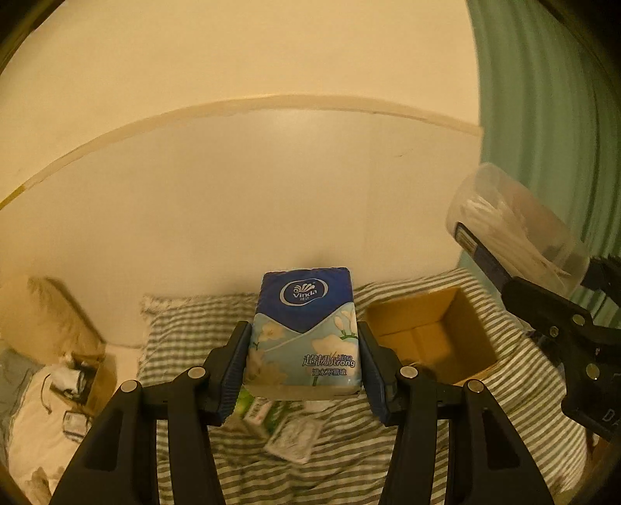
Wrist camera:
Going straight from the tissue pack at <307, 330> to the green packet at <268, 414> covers 27.9 cm.
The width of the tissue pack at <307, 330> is 4.5 cm.
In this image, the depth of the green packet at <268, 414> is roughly 29.5 cm.
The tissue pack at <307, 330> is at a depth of 9.5 cm.
